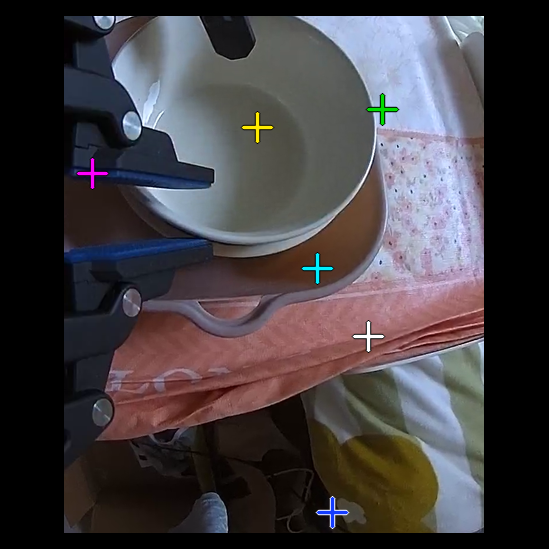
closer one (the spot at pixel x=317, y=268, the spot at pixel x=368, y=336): spot at pixel x=317, y=268
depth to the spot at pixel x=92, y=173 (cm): 6.7
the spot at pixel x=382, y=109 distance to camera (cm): 23.5
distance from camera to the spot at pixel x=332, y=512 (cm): 47.1
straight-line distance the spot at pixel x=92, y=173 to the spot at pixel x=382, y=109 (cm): 22.9
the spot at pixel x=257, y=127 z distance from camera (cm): 15.9
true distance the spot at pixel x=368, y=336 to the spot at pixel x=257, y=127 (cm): 13.0
